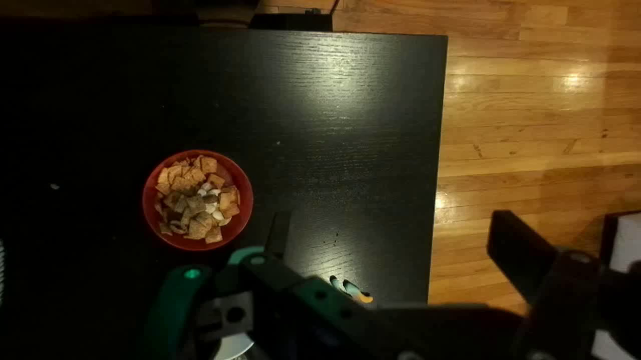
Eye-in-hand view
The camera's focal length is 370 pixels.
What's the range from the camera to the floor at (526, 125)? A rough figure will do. approximately 1.5 m
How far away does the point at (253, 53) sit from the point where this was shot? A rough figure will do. approximately 0.4 m
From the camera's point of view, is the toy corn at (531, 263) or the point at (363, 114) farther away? not in the image
